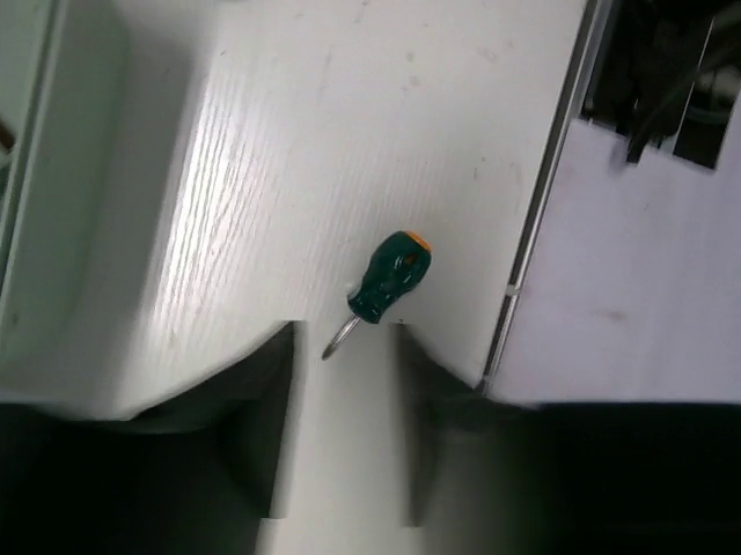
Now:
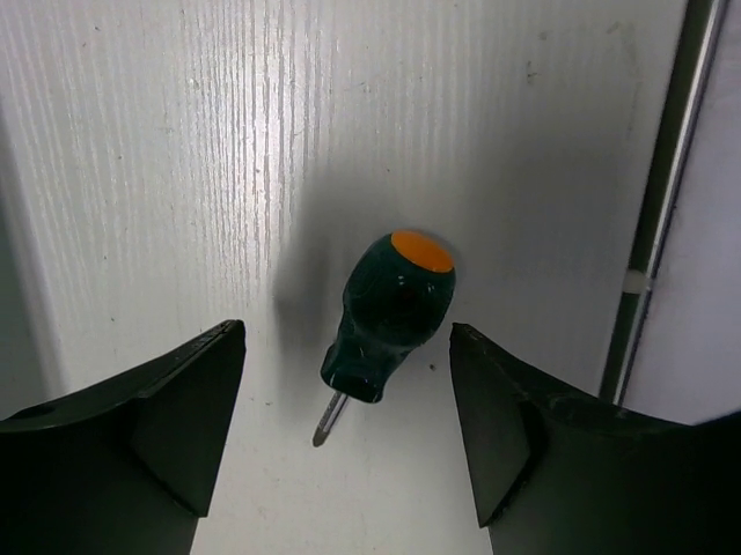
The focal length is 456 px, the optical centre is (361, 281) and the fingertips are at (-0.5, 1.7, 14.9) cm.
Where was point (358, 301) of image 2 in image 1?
[384, 257]
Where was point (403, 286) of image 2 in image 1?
[410, 252]
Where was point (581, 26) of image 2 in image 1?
[499, 159]
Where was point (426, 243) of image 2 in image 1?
[419, 237]
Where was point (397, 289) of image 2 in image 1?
[407, 254]
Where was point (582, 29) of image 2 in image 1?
[500, 160]
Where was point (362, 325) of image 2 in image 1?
[384, 270]
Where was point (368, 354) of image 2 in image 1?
[383, 288]
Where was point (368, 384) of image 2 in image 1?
[377, 308]
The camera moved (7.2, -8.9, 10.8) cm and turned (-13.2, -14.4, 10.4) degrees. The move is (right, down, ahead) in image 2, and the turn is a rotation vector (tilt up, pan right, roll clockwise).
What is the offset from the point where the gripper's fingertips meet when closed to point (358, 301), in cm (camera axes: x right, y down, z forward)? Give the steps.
In image 1: (384, 257)
Lens distortion: small
Corrected for the turn = (384, 257) rotated by (13.2, 14.4, -10.4) degrees = (491, 130)
Parallax in y = 130 - 301 = -171 px
Pixels from centre = 130 - 281 = -151 px
Depth = (focal length * move down - pixels from centre * move ahead) / parallax = (456 * (-8.9) - (-151) * 10.8) / (-171) = (-4058.4 - (-1630.8)) / (-171) = -2427.6 / (-171) = 14.2 cm
Right of the camera = (x - centre x) * depth / focal length = (358 - 361) * 14.2 / 456 = -0.1 cm
Down from the camera = (y - centre y) * depth / focal length = (301 - 281) * 14.2 / 456 = 0.6 cm
Offset = (right, down, depth) - fingertips = (-0.1, 0.6, 14.2) - (-0.5, 1.7, 14.9) = (0.4, -1.1, -0.7) cm
Between the fingers? maybe
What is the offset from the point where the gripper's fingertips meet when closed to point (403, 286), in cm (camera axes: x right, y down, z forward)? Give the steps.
In image 1: (410, 252)
Lens distortion: small
Corrected for the turn = (410, 252) rotated by (13.2, 14.4, -10.4) degrees = (520, 117)
Parallax in y = 117 - 286 = -169 px
Pixels from centre = 117 - 281 = -164 px
Depth = (focal length * move down - pixels from centre * move ahead) / parallax = (456 * (-8.9) - (-164) * 10.8) / (-169) = (-4058.4 - (-1771.2)) / (-169) = -2287.2 / (-169) = 13.5 cm
Right of the camera = (x - centre x) * depth / focal length = (403 - 361) * 13.5 / 456 = 1.2 cm
Down from the camera = (y - centre y) * depth / focal length = (286 - 281) * 13.5 / 456 = 0.1 cm
Offset = (right, down, depth) - fingertips = (1.2, 0.1, 13.5) - (-0.5, 1.7, 14.9) = (1.7, -1.6, -1.4) cm
Between the fingers? no
